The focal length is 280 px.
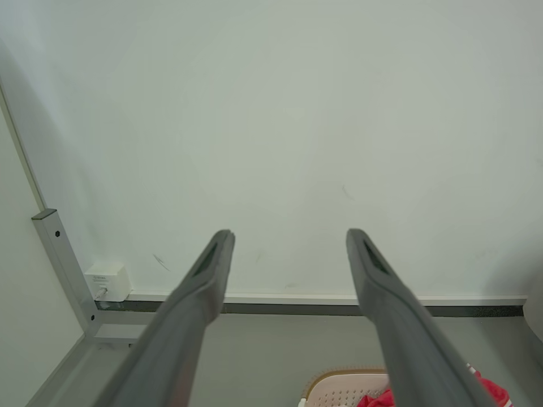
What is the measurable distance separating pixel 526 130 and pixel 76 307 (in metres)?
1.03

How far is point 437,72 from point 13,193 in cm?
80.1

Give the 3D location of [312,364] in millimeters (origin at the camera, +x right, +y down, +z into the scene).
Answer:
(96, 378, 623)

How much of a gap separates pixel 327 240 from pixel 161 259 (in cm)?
43.6

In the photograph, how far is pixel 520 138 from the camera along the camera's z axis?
540mm

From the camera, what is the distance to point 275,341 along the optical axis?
0.69m

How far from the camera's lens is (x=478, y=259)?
65.9 centimetres

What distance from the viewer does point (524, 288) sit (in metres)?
0.68

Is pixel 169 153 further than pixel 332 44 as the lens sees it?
Yes

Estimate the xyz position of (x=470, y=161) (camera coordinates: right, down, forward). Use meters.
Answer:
(0.425, -0.091, 0.568)

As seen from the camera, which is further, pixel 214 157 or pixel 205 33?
pixel 214 157

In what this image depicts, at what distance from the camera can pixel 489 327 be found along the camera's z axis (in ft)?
2.25

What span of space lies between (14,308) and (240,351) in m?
0.46

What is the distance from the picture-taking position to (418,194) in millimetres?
607

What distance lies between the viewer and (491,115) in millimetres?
530

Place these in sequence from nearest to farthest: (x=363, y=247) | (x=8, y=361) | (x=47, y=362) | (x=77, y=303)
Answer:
(x=363, y=247), (x=8, y=361), (x=47, y=362), (x=77, y=303)

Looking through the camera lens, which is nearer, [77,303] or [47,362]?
[47,362]

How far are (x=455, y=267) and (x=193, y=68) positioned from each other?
761 millimetres

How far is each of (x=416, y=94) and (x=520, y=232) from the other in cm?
43.4

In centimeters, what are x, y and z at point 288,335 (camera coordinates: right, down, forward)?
(4.5, 34.3, 69.9)

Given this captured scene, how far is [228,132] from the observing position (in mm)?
591

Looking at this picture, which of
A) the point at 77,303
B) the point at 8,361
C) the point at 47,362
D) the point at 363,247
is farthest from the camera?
the point at 77,303

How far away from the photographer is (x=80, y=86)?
579mm
